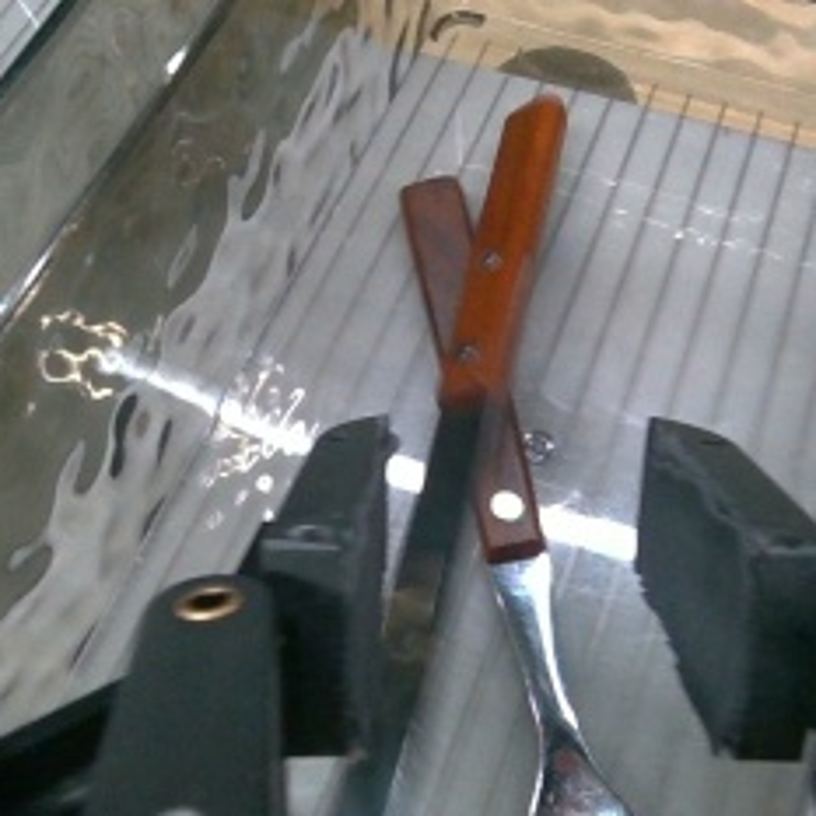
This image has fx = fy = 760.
How far does the camera sit from the orange-brown handle located at [520, 187], in cm?
18.7 cm
What gripper opening do I need for the orange-brown handle located at [520, 187], in cm?
1.5 cm
